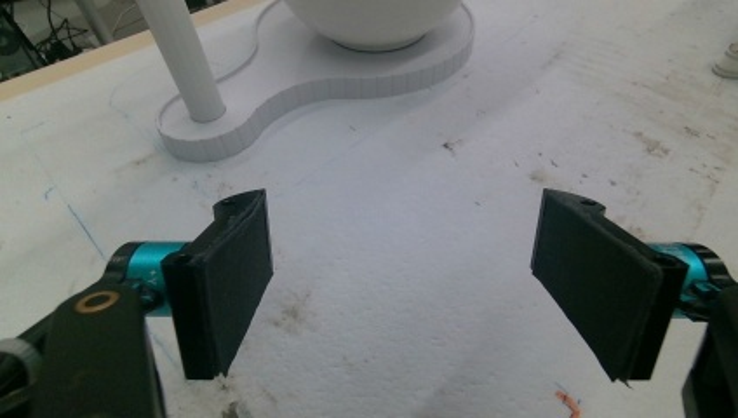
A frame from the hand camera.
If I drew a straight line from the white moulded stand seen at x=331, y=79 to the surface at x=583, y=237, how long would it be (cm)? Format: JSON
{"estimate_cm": 19.5}
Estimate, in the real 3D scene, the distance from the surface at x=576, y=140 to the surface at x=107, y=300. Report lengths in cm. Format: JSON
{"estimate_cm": 23.4}
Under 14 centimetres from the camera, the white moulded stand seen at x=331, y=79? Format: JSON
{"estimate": false}
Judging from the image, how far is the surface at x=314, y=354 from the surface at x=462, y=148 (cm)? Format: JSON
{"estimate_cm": 13.7}
